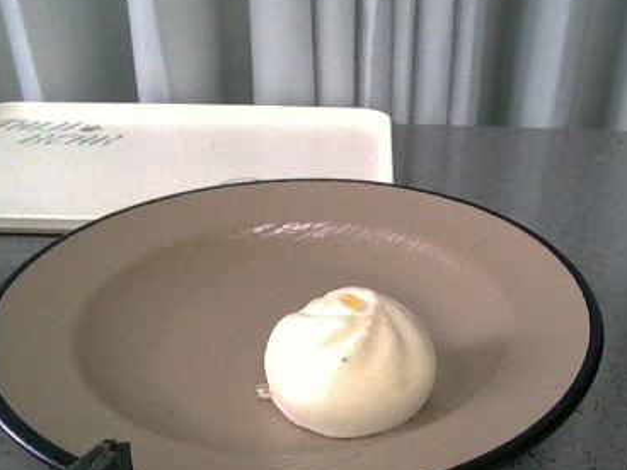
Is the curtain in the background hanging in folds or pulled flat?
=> The curtain is hanging in loose vertical folds.
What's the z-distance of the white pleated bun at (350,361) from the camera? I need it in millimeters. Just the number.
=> 218
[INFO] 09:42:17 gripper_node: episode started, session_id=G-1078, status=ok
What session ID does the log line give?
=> The session ID in the log line is G-1078.
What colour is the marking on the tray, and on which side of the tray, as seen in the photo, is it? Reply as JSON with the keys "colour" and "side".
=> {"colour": "green", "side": "left"}
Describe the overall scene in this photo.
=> A pale, pleated bun sits on a round brownish plate with a dark rim. Behind the plate is an off-white tray on a dark grey speckled surface, and a light grey curtain hangs in the background.
